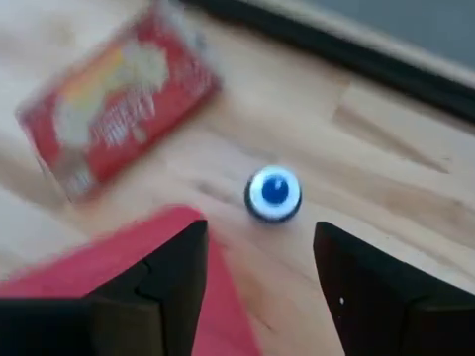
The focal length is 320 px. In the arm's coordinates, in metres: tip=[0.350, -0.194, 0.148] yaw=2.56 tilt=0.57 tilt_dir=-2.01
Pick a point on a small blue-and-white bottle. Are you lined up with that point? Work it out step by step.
Small blue-and-white bottle: at (273, 193)
Spot straight below the gripper: (262, 241)
Gap right in the image ≈ 0.006 m
Gap up in the image ≈ 0.024 m
Image right, in the arm's axes = (cos(yaw), sin(yaw)) = (cos(2.56), sin(2.56)) = (-0.836, 0.549)
Image up, in the arm's axes = (-sin(yaw), cos(yaw)) = (-0.549, -0.836)
Move = gap right × image right + gap up × image up = 0.006 × (-0.836, 0.549) + 0.024 × (-0.549, -0.836) = (-0.018, -0.017) m
Goal = tip + move = (0.350, -0.194) + (-0.018, -0.017) = (0.332, -0.211) m
Length of the move = √((-0.018)² + (-0.017)²) = 0.025 m
Lined up (within 0.02 m)? 0.025 ≥ 0.02, so no
